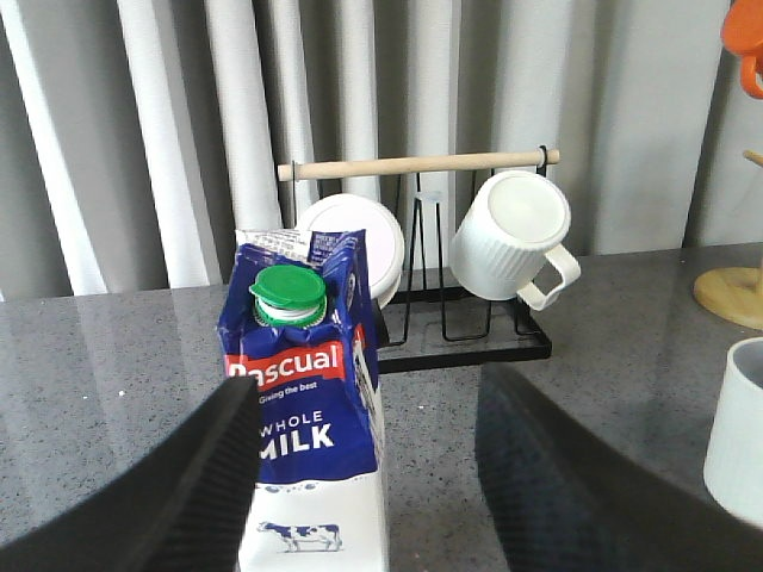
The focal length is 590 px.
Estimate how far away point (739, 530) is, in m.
0.062
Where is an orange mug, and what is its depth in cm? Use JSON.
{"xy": [743, 26], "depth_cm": 48.3}
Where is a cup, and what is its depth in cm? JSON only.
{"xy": [515, 225], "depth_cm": 44.9}
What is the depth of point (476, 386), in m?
0.491
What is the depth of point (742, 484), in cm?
35.5
